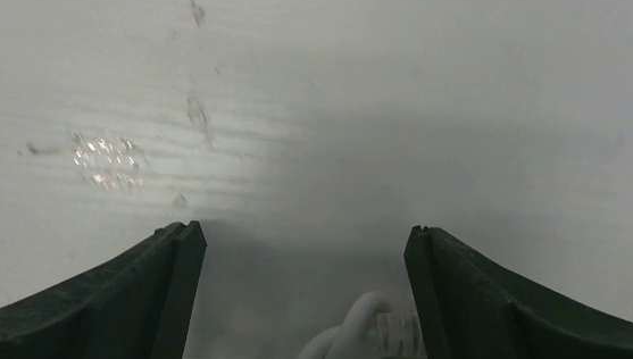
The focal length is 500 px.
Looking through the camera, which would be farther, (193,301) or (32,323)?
(193,301)

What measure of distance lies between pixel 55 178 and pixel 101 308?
0.089 metres

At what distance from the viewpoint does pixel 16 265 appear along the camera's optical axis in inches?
6.11

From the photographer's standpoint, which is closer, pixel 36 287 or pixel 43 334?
pixel 43 334

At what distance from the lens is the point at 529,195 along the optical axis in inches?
6.23

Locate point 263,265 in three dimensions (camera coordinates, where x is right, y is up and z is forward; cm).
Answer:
(-1.7, -2.7, 15.7)

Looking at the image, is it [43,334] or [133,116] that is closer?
[43,334]

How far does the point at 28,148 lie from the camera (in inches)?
6.10

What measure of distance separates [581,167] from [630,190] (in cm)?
1.8

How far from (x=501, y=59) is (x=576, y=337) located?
11.4cm

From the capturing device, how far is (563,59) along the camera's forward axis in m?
0.158

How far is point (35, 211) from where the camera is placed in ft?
0.509

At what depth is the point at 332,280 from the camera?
15.7 centimetres

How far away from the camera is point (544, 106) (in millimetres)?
158

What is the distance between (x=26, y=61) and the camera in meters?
0.155

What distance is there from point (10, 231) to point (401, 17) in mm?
142

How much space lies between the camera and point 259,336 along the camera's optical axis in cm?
15.7

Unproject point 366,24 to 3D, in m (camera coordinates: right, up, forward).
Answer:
(0.016, 0.050, 0.157)

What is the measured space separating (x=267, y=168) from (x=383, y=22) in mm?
60

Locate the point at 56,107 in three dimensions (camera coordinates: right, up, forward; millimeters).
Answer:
(-83, 23, 155)

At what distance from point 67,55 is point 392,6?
10.5 centimetres
